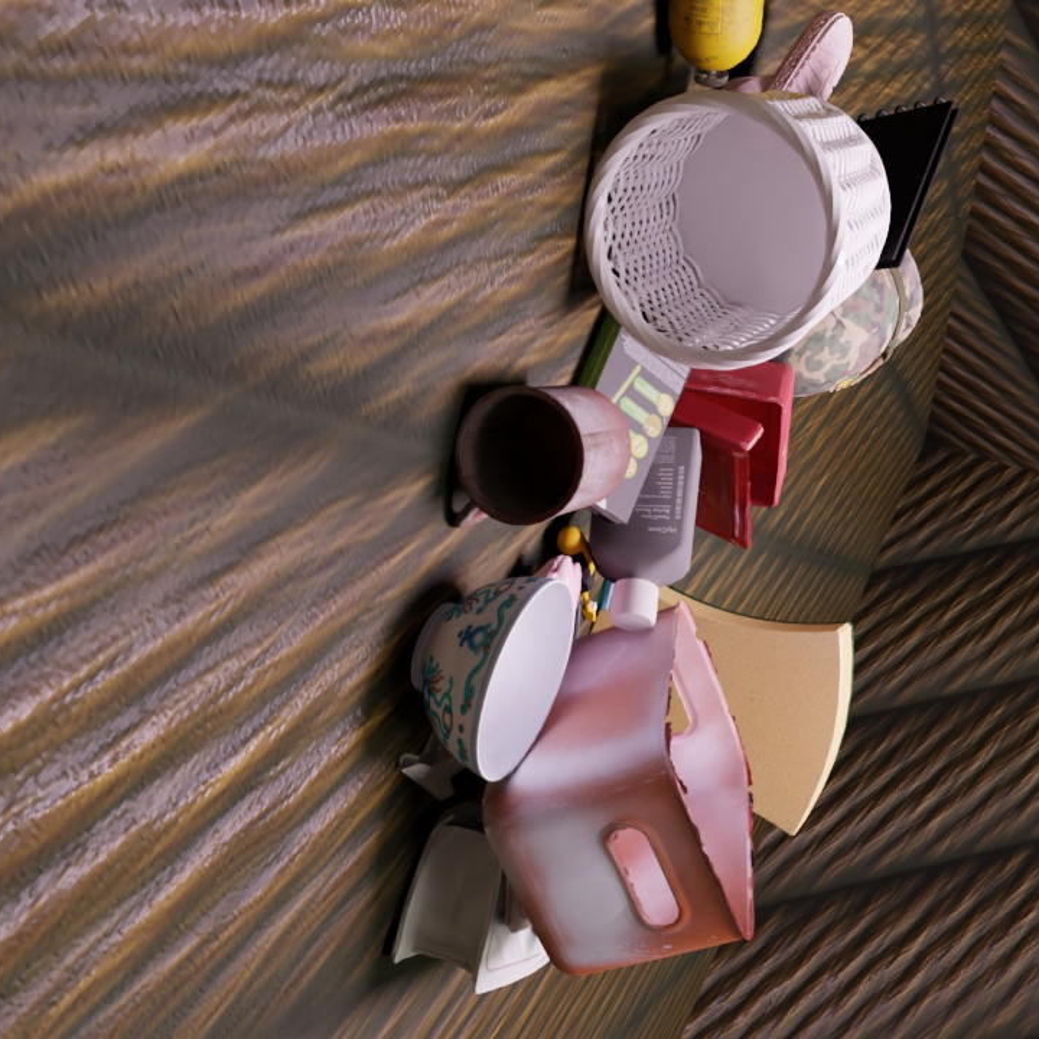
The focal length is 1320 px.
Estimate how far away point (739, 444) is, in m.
1.18
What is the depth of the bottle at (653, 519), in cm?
108.2
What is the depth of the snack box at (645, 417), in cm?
104.3
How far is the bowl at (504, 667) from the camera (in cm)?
91.2
